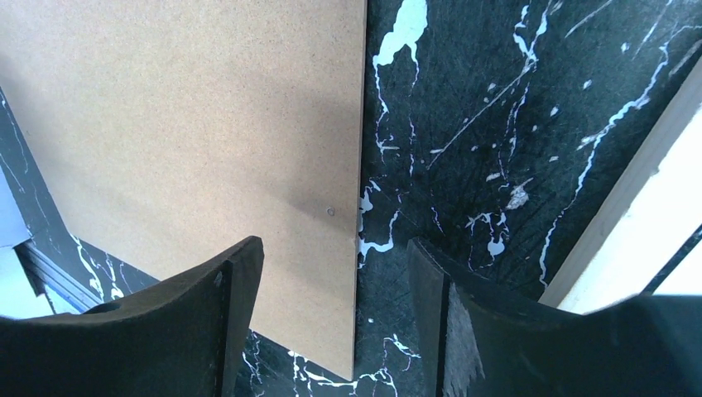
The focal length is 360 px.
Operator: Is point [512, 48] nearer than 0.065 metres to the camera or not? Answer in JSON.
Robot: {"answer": false}
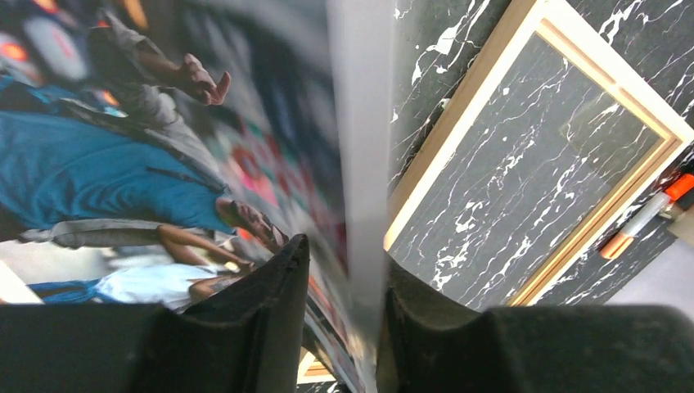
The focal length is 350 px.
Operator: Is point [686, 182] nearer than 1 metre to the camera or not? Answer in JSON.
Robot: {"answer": true}
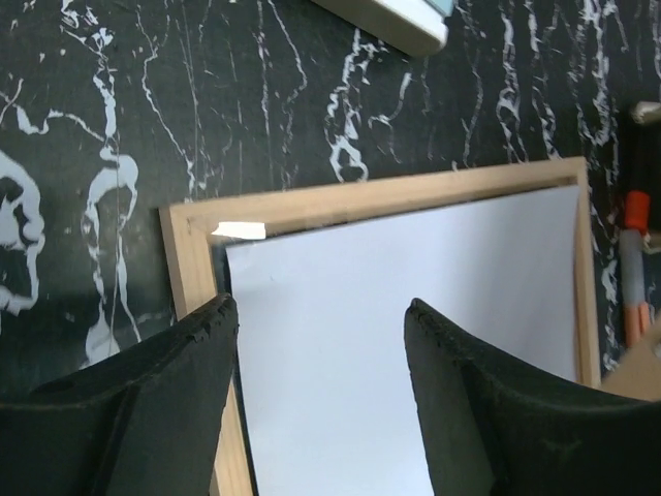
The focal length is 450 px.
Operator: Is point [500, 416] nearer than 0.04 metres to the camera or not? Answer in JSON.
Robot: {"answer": false}
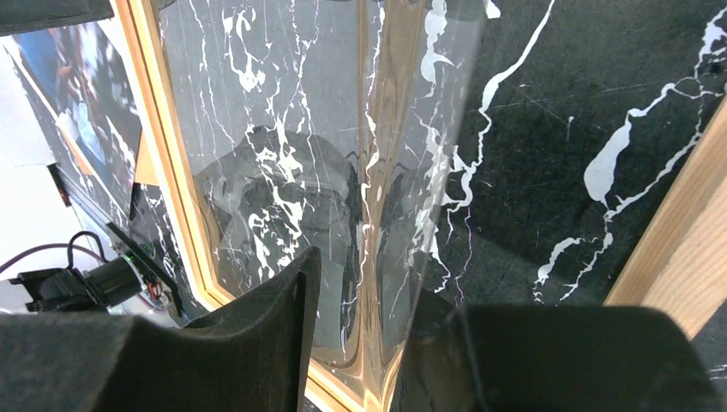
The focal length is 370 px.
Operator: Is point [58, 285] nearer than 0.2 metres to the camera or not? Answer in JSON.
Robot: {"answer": false}
